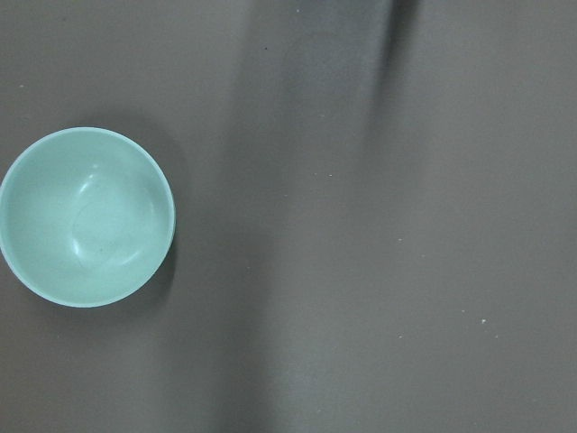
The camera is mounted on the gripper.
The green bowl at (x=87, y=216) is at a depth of 36 cm.
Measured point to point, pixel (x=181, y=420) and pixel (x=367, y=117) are 31 cm apart.
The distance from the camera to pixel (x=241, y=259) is 36 cm.
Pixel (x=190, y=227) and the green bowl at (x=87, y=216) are 9 cm apart.
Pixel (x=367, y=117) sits 37 cm from the camera.
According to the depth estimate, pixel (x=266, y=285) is 36 cm from the camera.
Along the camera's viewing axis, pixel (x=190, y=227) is 37 cm out.
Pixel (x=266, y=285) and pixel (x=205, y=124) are 15 cm apart.
